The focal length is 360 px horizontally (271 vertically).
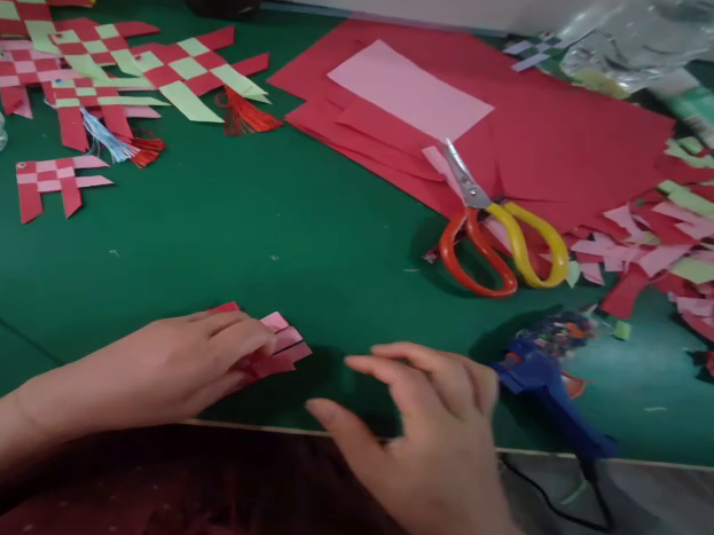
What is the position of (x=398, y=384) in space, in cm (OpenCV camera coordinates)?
(2.0, 8.7, 22.2)

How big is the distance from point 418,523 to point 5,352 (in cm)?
29.3

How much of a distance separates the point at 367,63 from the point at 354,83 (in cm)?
3.9

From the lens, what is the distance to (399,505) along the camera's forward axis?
0.20m

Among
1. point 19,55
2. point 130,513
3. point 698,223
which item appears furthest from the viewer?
point 698,223

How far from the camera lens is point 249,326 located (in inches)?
8.61

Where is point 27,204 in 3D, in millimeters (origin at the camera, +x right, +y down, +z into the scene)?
(-268, -70, 229)

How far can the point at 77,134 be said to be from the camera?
0.26 m

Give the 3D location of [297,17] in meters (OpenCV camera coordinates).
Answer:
(-0.066, -0.358, 0.388)

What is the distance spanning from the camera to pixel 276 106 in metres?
0.35

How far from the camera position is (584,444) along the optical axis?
1.060ft

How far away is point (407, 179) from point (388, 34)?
0.23 meters

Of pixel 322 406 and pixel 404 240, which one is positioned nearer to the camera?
pixel 322 406

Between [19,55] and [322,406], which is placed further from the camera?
[19,55]

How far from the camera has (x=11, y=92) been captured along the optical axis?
0.25 metres

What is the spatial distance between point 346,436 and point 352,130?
0.34 m

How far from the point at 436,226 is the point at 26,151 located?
0.38 metres

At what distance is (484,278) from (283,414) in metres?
0.23

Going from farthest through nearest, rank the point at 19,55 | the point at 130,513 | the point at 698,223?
the point at 698,223, the point at 19,55, the point at 130,513

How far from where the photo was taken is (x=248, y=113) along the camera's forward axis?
12.98 inches

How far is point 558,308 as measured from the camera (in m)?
0.38

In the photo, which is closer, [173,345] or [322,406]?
[173,345]

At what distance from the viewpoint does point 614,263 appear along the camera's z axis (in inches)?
16.60
